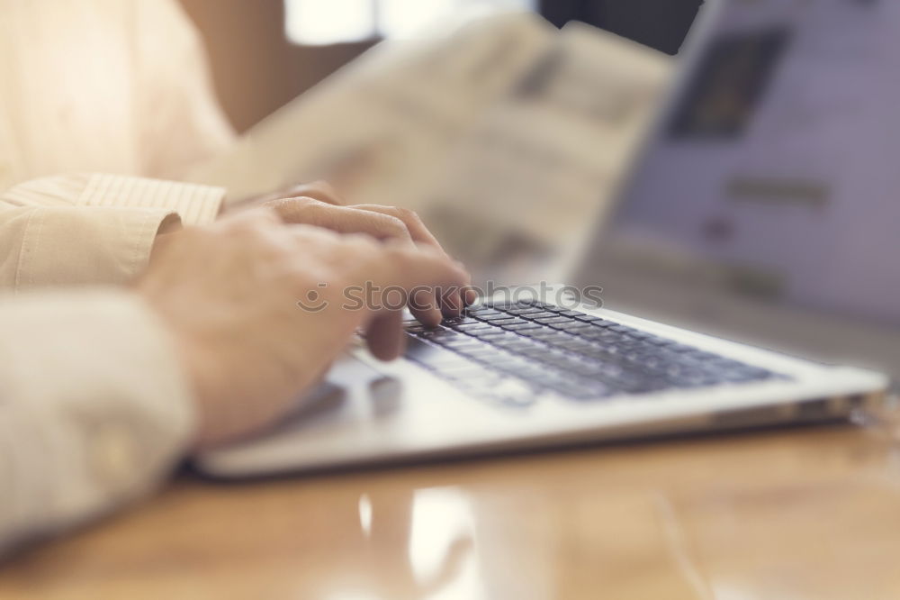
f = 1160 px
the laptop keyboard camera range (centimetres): 59
